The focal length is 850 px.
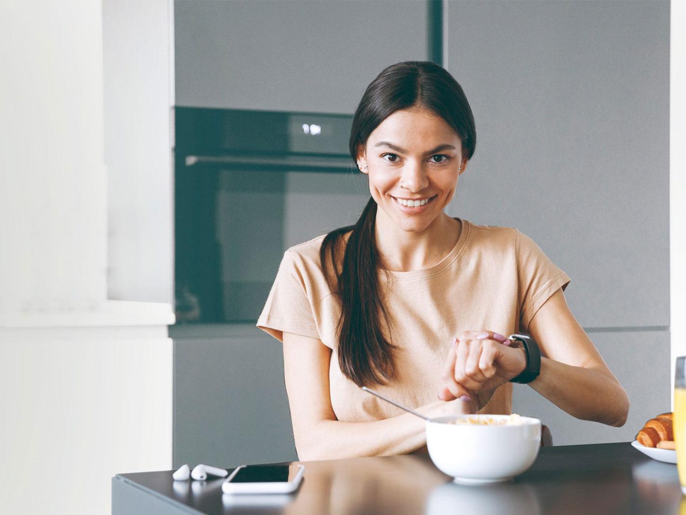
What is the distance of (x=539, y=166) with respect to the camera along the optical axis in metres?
2.43

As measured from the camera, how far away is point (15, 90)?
6.62 feet

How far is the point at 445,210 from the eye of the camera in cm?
235

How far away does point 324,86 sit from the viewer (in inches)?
87.5

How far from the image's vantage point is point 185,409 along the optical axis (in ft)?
6.76

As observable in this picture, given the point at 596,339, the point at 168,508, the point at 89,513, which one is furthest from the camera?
the point at 596,339

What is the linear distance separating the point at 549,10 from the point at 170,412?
1.53 m

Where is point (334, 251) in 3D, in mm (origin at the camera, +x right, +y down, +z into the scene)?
(-16, -12, 1678)

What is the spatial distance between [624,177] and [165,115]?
4.42ft

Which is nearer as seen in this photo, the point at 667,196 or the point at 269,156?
the point at 269,156

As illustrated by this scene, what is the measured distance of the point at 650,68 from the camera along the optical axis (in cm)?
257

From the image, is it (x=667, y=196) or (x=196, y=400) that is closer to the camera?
(x=196, y=400)

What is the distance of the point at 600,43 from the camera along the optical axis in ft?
8.25

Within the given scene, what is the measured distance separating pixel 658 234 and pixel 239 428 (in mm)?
1387

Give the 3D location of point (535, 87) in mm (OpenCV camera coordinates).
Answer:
(552, -488, 2433)

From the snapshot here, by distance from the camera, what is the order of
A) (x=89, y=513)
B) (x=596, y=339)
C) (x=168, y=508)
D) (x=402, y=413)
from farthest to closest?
(x=596, y=339) → (x=89, y=513) → (x=402, y=413) → (x=168, y=508)

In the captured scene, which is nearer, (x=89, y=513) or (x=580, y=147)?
(x=89, y=513)

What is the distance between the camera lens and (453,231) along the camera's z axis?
1738 mm

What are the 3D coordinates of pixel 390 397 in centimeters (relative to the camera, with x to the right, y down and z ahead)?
(9, 25, 154)

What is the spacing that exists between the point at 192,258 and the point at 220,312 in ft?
0.49

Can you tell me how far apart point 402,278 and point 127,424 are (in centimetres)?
81

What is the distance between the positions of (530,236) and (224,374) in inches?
37.1

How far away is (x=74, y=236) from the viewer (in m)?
2.05
